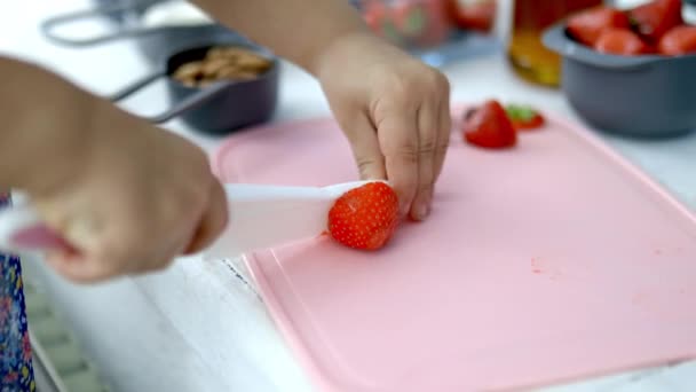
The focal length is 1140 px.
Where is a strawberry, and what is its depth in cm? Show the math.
Position in the image: (364, 217)
Edge pixels: (332, 237), (396, 196)
Size in the image = sqrt((396 - 332)^2 + (237 - 196)^2) = 76 px
Actual size: about 3.1 cm
Distance from the camera = focal length * actual size / size in the image = 1140 * 3.1 / 76 = 46.5 cm
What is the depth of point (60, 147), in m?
0.341
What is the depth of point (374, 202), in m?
0.461
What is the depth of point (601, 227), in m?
0.491
